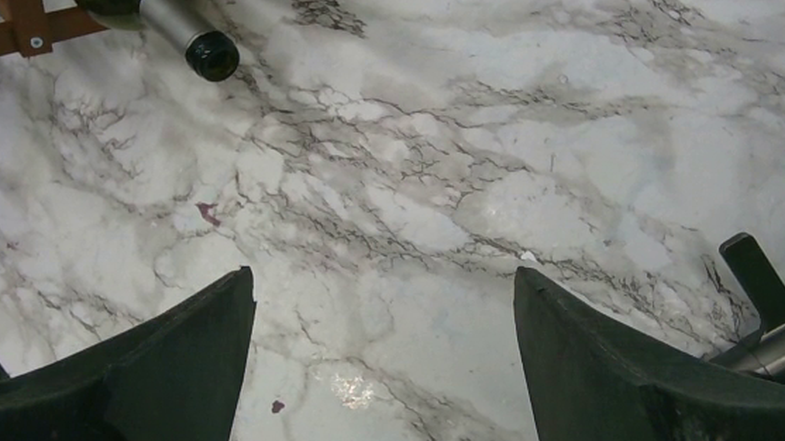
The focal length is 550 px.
From the image, the width of the black cap is estimated at three centimetres.
The Euclidean distance from the wine rack @ (27, 30) to the black cap @ (212, 54) measures fifteen centimetres.
The picture puts the black cap at a depth of thirty-two centimetres.
